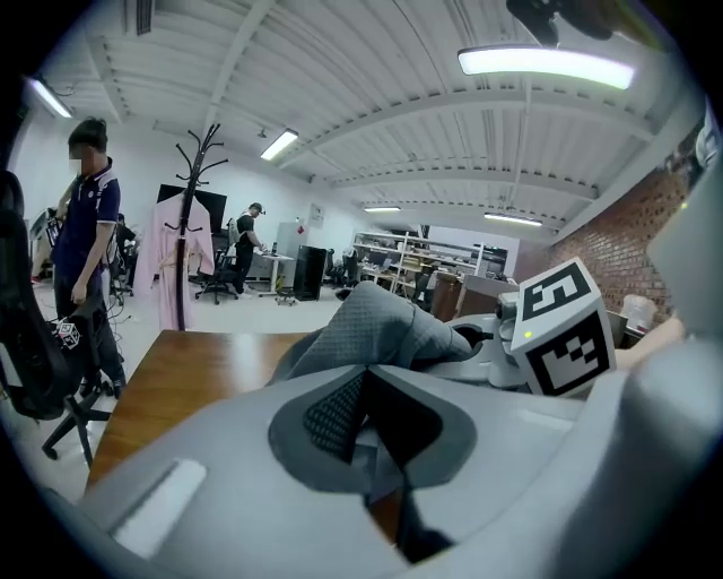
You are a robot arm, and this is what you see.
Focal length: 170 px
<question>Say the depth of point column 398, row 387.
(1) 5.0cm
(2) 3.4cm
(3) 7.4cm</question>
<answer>3</answer>
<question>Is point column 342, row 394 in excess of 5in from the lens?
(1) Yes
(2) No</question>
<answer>2</answer>
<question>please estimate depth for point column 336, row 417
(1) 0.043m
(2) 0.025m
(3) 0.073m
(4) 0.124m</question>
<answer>3</answer>
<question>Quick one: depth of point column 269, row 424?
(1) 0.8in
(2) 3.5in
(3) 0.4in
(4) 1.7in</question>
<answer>4</answer>
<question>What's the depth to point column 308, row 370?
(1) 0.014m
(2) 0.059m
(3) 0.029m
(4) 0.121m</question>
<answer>4</answer>
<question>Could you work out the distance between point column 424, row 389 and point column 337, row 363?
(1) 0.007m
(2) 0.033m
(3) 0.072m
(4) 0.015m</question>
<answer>3</answer>
